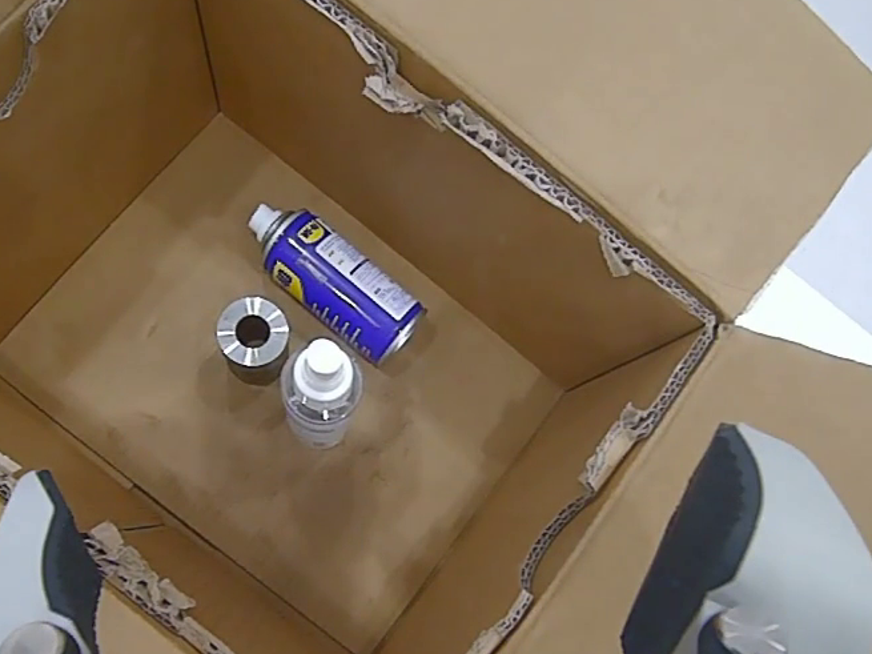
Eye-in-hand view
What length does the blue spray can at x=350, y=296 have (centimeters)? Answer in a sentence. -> Lengthwise, the blue spray can at x=350, y=296 comes in at around 11.6 cm.
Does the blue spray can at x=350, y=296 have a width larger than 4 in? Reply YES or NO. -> NO
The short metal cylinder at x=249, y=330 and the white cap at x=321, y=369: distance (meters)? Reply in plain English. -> Straight-line distance, the short metal cylinder at x=249, y=330 to the white cap at x=321, y=369: 0.103 m.
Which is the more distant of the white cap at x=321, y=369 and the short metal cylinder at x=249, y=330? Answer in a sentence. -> Comparing the short metal cylinder at x=249, y=330 and the white cap at x=321, y=369, the more distant object is the short metal cylinder.
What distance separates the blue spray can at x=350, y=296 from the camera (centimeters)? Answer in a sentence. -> In camera coordinates, the blue spray can at x=350, y=296 has a depth of 36.2 cm.
